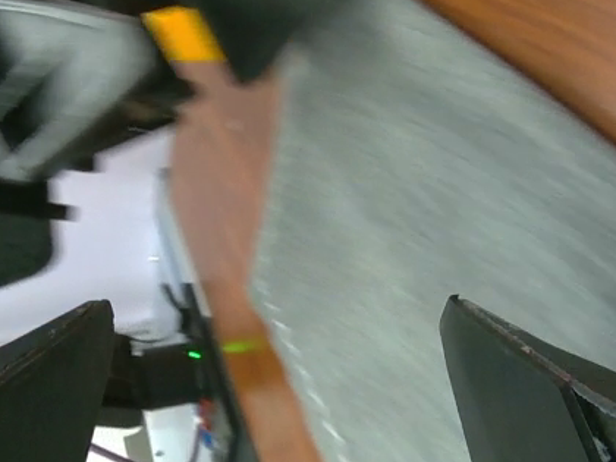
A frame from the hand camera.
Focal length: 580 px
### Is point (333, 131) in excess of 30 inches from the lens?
no

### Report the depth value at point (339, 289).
approximately 11.9 inches

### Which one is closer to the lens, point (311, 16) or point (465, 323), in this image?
point (465, 323)

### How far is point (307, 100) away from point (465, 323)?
approximately 8.4 inches

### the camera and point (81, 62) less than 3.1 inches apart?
no

